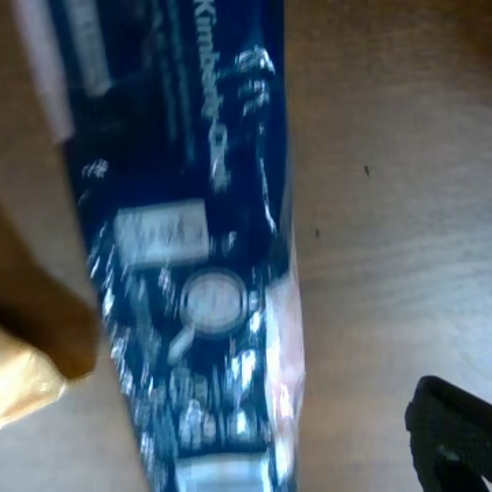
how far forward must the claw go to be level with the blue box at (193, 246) 0.028 meters
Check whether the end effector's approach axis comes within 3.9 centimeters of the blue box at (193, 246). yes
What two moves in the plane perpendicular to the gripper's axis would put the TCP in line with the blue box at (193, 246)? right: 0.001 meters, up: 0.024 meters
